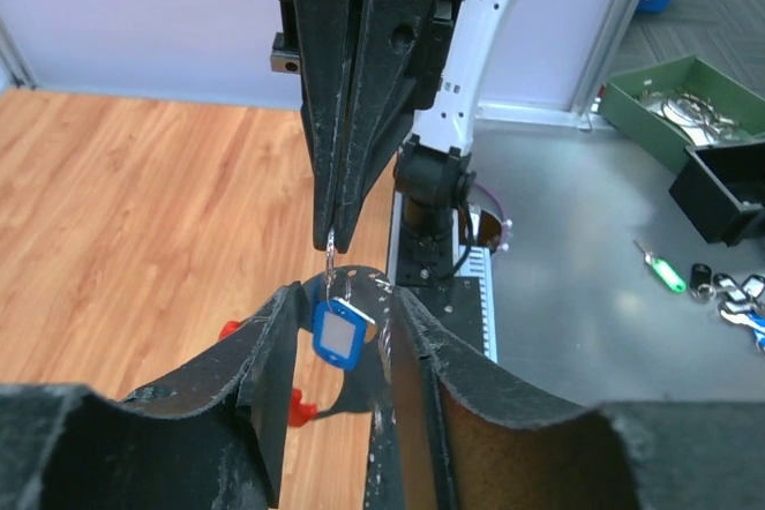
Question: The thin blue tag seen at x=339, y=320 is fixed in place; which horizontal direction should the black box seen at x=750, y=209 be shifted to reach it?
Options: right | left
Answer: left

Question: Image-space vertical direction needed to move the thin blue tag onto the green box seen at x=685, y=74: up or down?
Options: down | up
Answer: up

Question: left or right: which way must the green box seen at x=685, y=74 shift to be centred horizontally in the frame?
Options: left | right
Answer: left

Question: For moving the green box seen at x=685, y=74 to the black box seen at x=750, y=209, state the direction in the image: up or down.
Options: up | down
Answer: down

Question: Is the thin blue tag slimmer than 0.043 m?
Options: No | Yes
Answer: Yes

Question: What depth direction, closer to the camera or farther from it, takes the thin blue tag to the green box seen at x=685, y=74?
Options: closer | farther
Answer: farther

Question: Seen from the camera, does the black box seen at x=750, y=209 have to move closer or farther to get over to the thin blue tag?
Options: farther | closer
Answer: closer

